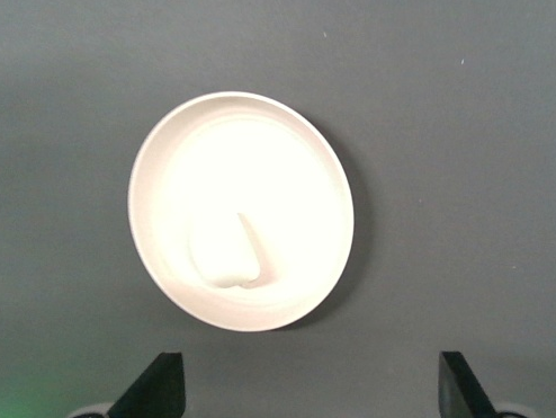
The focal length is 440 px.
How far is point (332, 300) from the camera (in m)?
0.38
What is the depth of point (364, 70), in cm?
34.1
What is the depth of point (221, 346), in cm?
40.4
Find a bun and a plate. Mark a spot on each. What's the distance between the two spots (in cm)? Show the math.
Bun: at (225, 252), depth ≈ 35.3 cm
Plate: at (242, 210), depth ≈ 37.5 cm
Difference in the image plane ≈ 3.6 cm
Depth difference = 37.5 - 35.3 = 2.2 cm
Distance = √(difference in the image plane² + depth difference²) = √(3.6² + 2.2²) = 4.2 cm
